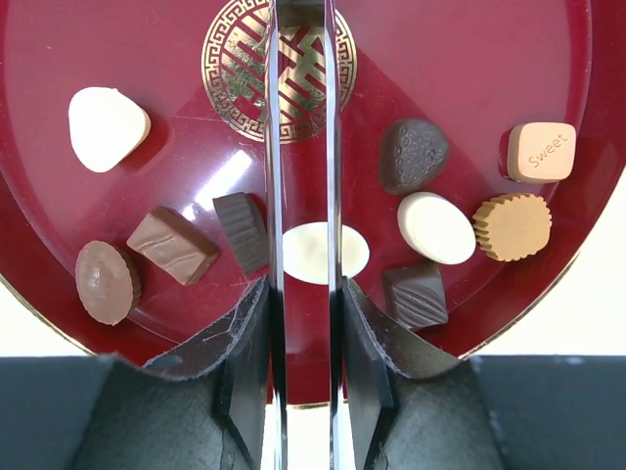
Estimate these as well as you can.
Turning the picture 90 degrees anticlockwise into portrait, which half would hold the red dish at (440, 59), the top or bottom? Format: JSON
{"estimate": "top"}
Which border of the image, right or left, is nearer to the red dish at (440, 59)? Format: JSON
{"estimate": "right"}
